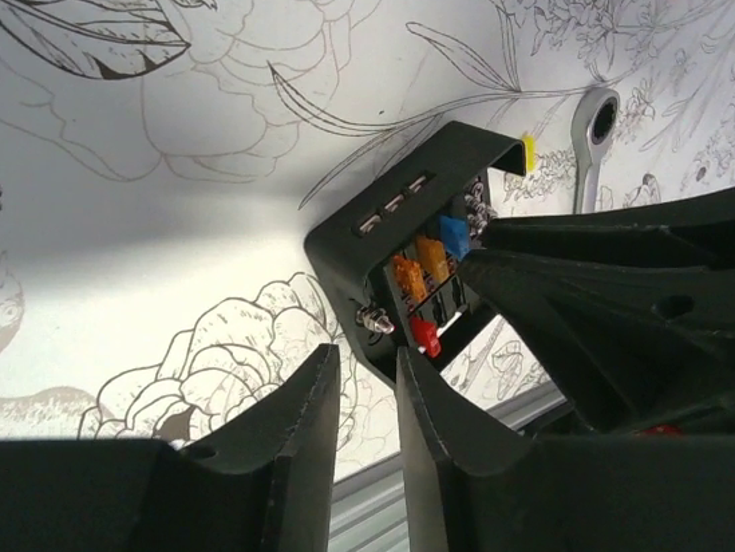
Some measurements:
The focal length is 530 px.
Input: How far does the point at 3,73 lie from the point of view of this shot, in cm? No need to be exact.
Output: about 11 cm
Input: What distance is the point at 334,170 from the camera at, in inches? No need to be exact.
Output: about 7 in
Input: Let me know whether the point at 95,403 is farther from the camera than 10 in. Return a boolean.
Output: false
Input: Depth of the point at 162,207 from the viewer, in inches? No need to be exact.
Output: about 6 in
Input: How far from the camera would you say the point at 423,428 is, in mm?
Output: about 86 mm
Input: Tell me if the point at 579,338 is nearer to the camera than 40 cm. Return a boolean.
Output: true
